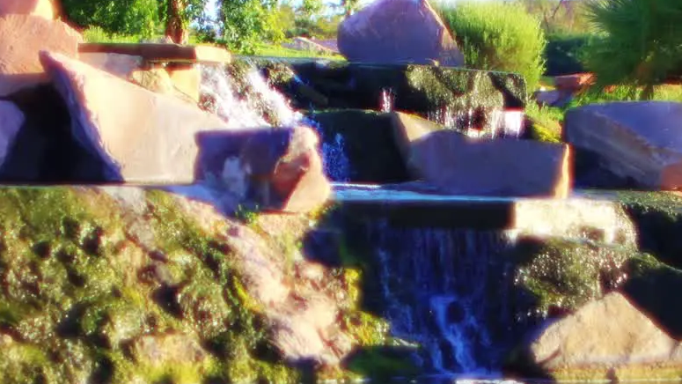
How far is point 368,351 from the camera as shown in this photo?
25.5 feet

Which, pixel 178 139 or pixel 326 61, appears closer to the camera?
pixel 178 139

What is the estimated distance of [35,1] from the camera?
9161 millimetres

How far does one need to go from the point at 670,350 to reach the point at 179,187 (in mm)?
2888

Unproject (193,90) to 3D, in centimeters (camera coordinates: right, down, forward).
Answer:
(-114, -78, 1092)

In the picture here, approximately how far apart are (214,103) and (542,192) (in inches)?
143

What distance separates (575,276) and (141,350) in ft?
8.99

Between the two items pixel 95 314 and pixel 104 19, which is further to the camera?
pixel 104 19

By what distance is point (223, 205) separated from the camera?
26.3ft

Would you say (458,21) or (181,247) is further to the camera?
(458,21)

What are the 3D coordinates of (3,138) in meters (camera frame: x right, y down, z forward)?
(-1.98, -0.31, 8.29)

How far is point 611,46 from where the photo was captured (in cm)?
1587

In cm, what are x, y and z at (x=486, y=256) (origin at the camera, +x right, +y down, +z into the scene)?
(87, 39, 852)

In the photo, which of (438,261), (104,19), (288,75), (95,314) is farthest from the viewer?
(104,19)

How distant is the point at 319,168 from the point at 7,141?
1850mm

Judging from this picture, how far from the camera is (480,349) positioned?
8157 millimetres

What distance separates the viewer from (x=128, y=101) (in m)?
8.45

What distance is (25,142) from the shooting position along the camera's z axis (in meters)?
8.65

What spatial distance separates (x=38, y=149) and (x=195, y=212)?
144cm

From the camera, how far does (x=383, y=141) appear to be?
38.5ft

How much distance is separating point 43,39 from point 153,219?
1.71 m

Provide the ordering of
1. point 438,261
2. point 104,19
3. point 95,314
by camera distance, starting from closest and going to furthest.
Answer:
point 95,314
point 438,261
point 104,19

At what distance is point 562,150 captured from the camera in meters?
10.0
